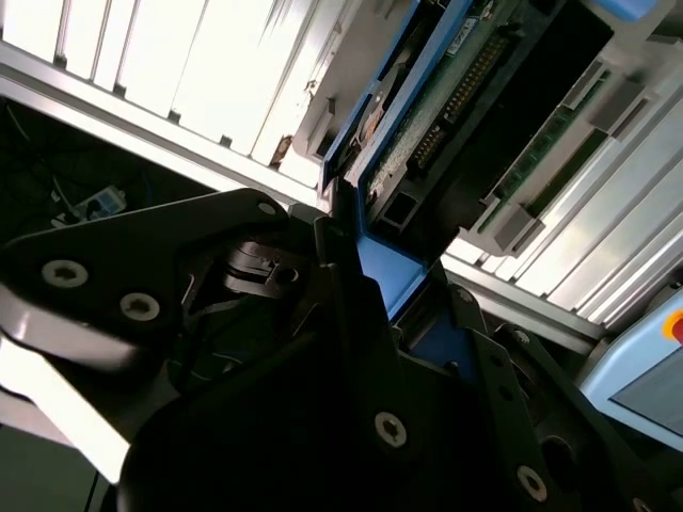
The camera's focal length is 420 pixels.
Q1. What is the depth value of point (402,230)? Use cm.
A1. Approx. 13.0 cm

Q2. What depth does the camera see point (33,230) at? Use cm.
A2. Approx. 124.4 cm

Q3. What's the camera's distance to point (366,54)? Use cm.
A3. Approx. 28.2 cm

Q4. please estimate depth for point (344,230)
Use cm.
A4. Approx. 11.8 cm

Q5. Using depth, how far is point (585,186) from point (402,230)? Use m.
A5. Approx. 0.283 m

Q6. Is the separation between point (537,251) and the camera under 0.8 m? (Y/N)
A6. Y

